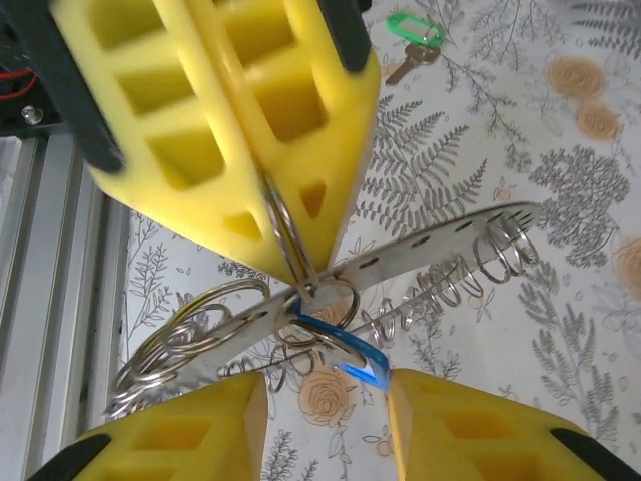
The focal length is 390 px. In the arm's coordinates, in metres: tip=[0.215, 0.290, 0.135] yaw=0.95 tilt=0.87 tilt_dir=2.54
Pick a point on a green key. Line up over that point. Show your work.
Green key: at (411, 30)
Where the gripper would land: (333, 405)
Gap right in the image ~ 0.069 m
Gap up in the image ~ 0.271 m
Image right, in the arm's axes = (cos(yaw), sin(yaw)) = (cos(0.95), sin(0.95)) = (0.582, 0.813)
Image up, in the arm's axes = (-sin(yaw), cos(yaw)) = (-0.813, 0.582)
Move = gap right * image right + gap up * image up = 0.069 * (0.582, 0.813) + 0.271 * (-0.813, 0.582) = (-0.180, 0.214) m
Goal = tip + move = (0.215, 0.290) + (-0.180, 0.214) = (0.035, 0.504) m
Distance to move = sqrt((-0.180)**2 + 0.214**2) = 0.280 m
Lined up already (within 0.02 m)? 0.280 >= 0.02, so no
